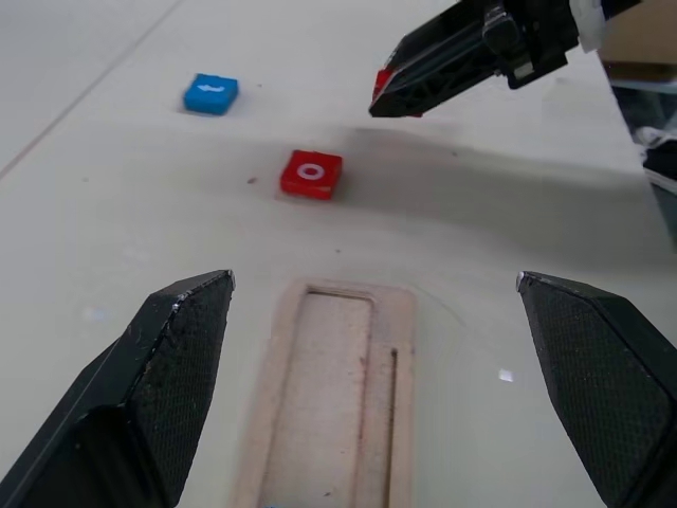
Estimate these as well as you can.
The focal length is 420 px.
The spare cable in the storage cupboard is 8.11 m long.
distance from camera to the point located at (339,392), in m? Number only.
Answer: 0.166
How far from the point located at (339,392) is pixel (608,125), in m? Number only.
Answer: 0.277
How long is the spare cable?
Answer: The spare cable is 8.11 m long.
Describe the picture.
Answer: Between the black jaws of a gripper, a white table holds a blue block, a red block and a pale pinkish recessed piece, while another black gripper holds something red at the top right.
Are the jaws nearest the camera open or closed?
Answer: Wide open
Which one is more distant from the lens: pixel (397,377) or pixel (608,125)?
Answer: pixel (608,125)
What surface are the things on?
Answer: They are on a smooth white tabletop with a few specks and marks.
